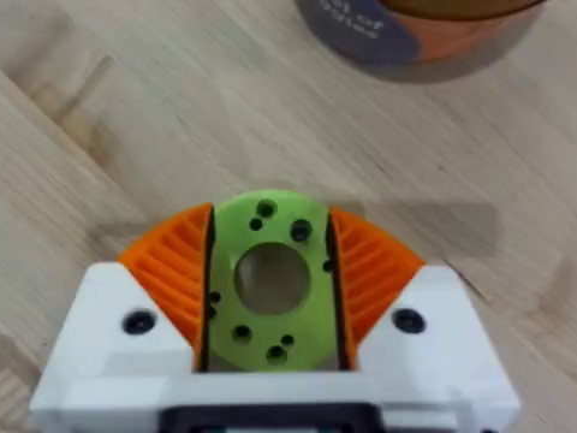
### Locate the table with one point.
(19,158)

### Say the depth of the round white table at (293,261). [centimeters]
I can't tell, because I don't see any round white table.

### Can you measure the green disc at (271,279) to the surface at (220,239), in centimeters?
3.6 centimetres

